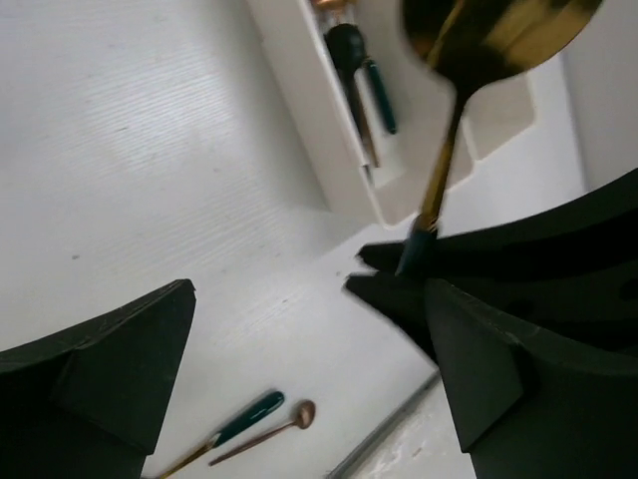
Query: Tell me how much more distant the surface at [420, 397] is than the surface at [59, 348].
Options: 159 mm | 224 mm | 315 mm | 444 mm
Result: 444 mm
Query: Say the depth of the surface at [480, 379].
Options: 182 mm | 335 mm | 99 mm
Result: 99 mm
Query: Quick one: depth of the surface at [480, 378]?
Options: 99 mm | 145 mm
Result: 99 mm
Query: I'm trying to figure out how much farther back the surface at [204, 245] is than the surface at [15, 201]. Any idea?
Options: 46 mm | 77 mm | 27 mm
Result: 77 mm
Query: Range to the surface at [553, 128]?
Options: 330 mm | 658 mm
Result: 658 mm
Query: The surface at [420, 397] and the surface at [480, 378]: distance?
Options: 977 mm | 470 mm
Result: 470 mm
